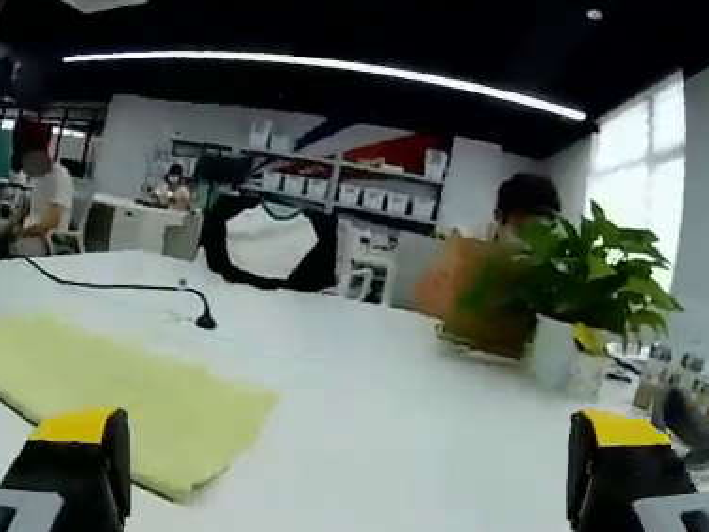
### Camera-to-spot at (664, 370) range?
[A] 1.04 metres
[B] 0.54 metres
[B] 0.54 metres

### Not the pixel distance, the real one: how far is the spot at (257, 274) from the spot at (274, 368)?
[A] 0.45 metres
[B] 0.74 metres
[B] 0.74 metres

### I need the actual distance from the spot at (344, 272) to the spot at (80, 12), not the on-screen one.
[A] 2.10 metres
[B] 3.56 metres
[B] 3.56 metres

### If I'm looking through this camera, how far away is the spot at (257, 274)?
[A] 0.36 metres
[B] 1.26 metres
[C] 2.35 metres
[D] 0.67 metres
[B] 1.26 metres

